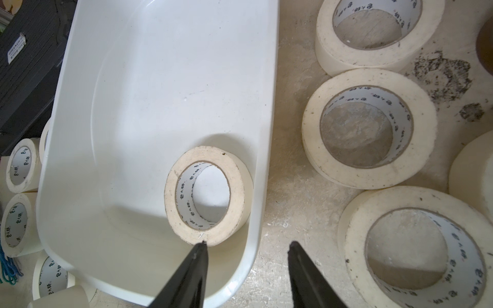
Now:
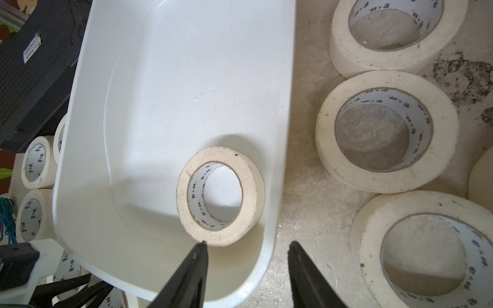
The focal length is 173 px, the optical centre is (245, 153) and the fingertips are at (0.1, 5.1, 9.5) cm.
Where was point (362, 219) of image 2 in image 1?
[347, 216]
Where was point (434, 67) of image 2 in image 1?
[415, 65]
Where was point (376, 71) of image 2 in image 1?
[359, 69]
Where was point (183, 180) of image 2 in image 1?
[171, 180]
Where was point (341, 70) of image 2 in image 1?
[326, 69]
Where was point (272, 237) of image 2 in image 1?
[256, 235]
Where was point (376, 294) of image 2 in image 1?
[361, 289]
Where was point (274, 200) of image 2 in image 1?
[258, 198]
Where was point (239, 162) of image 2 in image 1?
[227, 161]
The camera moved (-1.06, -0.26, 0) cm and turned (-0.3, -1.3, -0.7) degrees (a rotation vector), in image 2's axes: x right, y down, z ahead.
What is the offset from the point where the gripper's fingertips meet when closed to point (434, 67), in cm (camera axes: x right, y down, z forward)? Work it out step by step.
In image 1: (415, 65)
Lens distortion: small
Without the rotation = (415, 65) rotated by (0.3, 1.3, 0.7) degrees = (424, 64)
Parallax in x = 424 - 434 = -10 px
Pixels from centre = 424 - 245 = 179 px
Depth = (focal length * move right - pixels from centre * move ahead) / parallax = (173 * (-1.06) - 179 * 0) / (-10) = (-183.38 - 0) / (-10) = -183.38 / (-10) = 18.3 cm
Right of the camera ~ 20.1 cm
Down from the camera ~ -8.5 cm
From the fingertips = (right, down, depth) - fingertips = (20.1, -8.5, 18.3) - (0.1, 5.1, 9.5) = (20.0, -13.6, 8.8) cm
Would closing now pinch that exact spot? no
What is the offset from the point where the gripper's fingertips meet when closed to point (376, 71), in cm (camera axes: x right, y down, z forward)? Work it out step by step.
In image 1: (359, 69)
Lens distortion: small
Without the rotation = (359, 69) rotated by (0.3, 1.3, 0.7) degrees = (366, 68)
Parallax in x = 366 - 376 = -10 px
Pixels from centre = 366 - 245 = 121 px
Depth = (focal length * move right - pixels from centre * move ahead) / parallax = (173 * (-1.06) - 121 * 0) / (-10) = (-183.38 - 0) / (-10) = -183.38 / (-10) = 18.3 cm
Right of the camera ~ 13.9 cm
Down from the camera ~ -8.1 cm
From the fingertips = (right, down, depth) - fingertips = (13.9, -8.1, 18.3) - (0.1, 5.1, 9.5) = (13.8, -13.2, 8.8) cm
Would closing now pinch that exact spot? no
